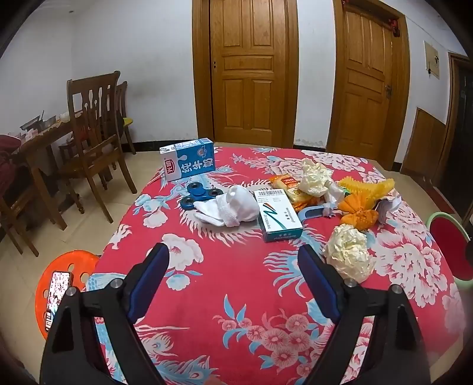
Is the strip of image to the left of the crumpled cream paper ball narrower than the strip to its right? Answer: No
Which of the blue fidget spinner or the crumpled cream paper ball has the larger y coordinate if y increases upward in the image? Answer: The blue fidget spinner
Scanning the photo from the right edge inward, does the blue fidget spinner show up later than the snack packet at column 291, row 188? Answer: Yes
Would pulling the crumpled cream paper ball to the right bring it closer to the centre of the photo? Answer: No
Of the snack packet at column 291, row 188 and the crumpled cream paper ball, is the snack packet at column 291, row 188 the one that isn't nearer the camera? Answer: Yes
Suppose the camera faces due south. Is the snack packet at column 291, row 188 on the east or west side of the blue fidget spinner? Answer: West
